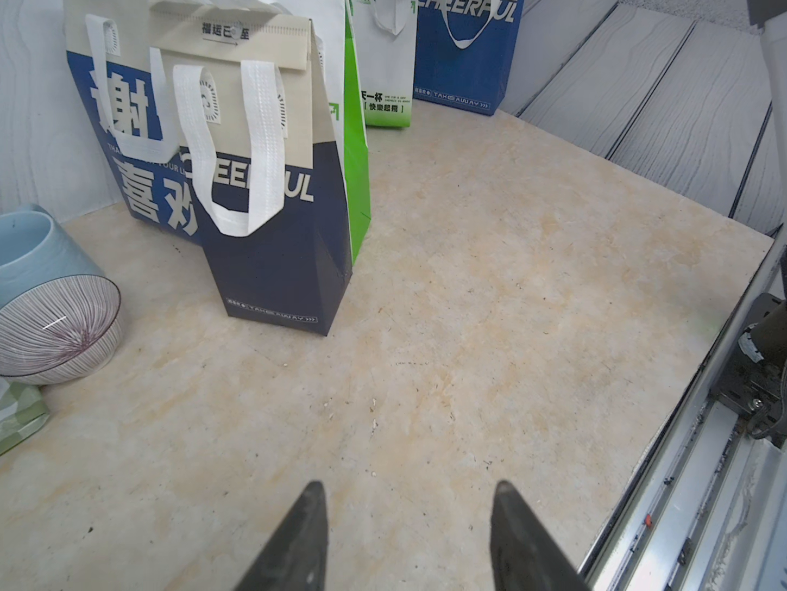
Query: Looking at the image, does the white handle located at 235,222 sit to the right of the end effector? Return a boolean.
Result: false
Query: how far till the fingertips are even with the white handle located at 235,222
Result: Something like 196 millimeters.
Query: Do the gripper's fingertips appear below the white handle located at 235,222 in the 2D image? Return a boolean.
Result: True.
